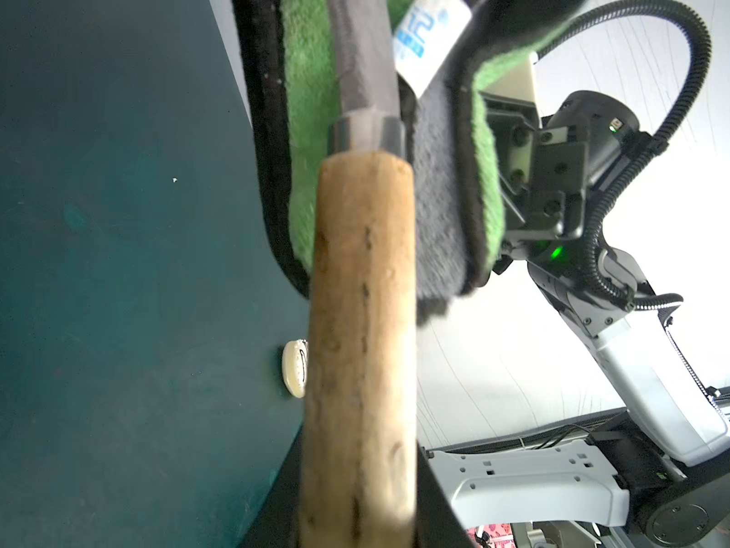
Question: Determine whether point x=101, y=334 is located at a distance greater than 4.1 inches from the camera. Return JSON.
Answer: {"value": true}

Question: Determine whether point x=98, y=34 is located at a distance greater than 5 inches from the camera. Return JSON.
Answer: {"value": true}

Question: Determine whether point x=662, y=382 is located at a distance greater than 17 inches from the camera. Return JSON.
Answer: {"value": false}

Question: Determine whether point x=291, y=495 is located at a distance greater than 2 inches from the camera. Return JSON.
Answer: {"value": true}

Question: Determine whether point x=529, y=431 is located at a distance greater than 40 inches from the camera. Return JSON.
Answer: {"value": false}

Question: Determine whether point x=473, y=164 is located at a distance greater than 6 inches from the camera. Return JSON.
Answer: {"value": false}

